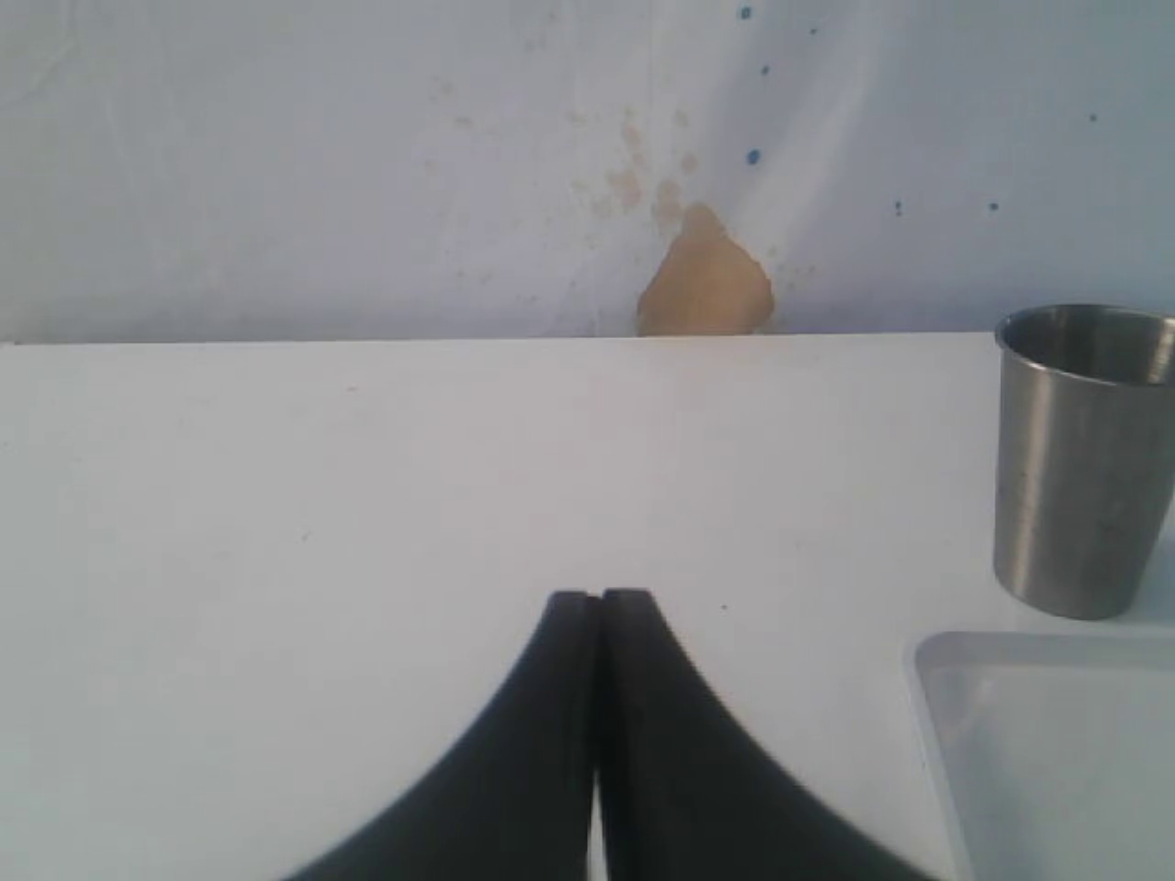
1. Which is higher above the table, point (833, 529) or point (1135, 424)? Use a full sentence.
The one that's higher is point (1135, 424).
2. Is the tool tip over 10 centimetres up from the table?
yes
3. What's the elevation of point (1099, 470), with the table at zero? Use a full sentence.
Point (1099, 470) is 8.3 centimetres above the table.
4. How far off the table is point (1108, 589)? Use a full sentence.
Point (1108, 589) is 1.8 centimetres above the table.
